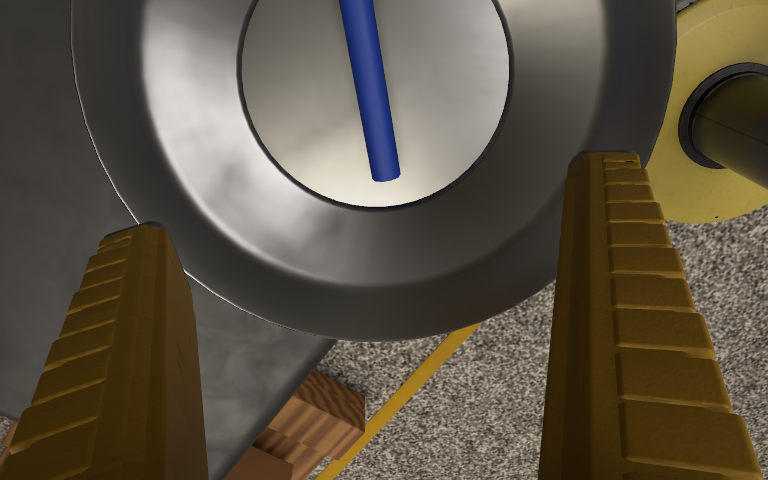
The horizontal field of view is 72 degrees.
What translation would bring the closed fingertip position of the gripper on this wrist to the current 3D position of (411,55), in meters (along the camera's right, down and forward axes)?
(0.024, -0.126, 0.207)

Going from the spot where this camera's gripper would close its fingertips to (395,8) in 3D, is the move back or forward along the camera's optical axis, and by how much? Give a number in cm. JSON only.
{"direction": "forward", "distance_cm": 19.3}

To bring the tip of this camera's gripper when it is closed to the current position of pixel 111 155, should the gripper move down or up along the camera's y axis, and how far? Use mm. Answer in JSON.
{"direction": "up", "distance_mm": 50}

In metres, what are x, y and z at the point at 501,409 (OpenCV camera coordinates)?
(0.368, 0.531, 1.662)

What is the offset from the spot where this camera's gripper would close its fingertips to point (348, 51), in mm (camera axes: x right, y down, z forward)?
(-20, -124, 194)

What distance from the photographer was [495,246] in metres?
0.41

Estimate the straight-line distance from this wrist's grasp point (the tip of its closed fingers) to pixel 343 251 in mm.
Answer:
257

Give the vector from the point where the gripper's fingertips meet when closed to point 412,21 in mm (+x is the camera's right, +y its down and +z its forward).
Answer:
(24, -146, 197)

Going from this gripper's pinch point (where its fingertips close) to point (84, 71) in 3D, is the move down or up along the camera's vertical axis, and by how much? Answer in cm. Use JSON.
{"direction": "up", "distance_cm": 9.6}

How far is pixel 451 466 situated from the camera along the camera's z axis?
1.77 meters

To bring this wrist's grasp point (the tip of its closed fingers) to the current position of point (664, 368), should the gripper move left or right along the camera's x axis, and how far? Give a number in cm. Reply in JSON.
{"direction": "right", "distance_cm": 4.3}

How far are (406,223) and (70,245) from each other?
11.02 inches

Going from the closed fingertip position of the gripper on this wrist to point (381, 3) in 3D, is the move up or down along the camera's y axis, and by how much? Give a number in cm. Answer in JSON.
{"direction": "up", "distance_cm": 15.6}

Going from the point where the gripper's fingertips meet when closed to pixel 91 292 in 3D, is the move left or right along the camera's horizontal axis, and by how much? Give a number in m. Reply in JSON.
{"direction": "left", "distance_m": 0.064}

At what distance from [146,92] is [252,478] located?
4.392ft

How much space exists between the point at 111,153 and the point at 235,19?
0.395ft

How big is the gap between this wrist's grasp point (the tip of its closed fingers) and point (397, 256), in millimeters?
257

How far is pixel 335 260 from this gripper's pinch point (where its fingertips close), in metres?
0.26

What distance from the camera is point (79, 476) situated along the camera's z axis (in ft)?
0.24

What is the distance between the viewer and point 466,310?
40.3 centimetres
